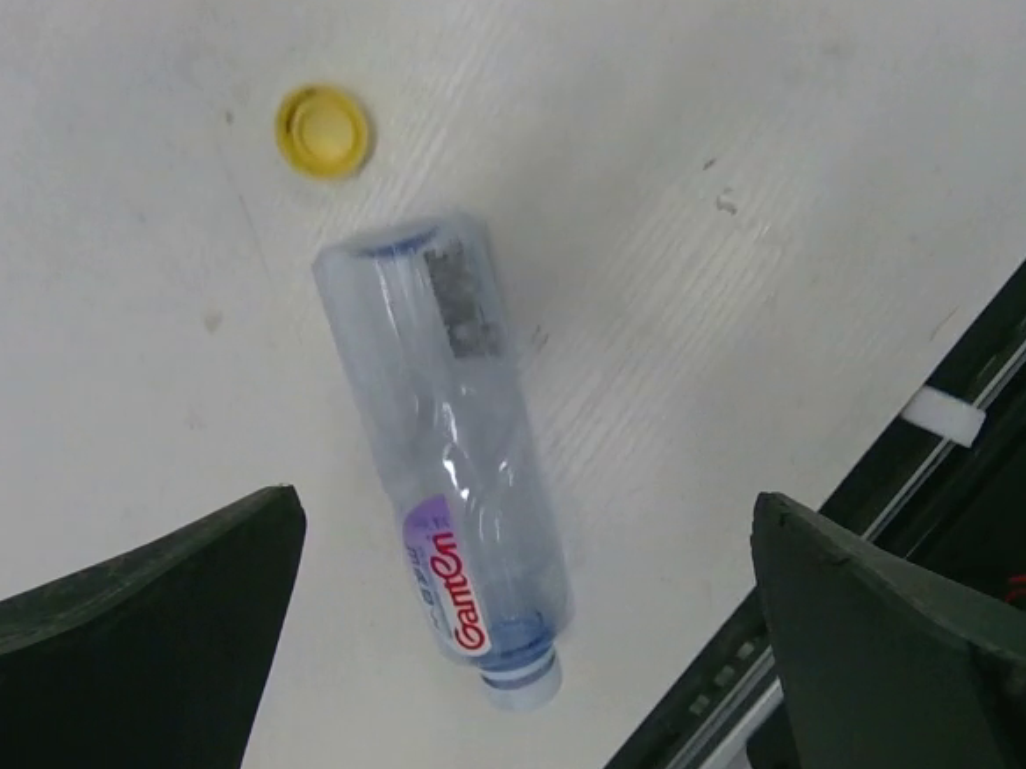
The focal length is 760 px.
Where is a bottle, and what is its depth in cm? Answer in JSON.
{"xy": [408, 287], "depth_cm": 27.9}
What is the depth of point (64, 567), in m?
0.311
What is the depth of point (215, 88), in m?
0.255
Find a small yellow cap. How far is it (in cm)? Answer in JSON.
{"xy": [324, 136], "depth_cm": 26.0}
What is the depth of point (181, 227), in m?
0.270
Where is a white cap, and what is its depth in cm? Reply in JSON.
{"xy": [520, 689], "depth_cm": 31.3}
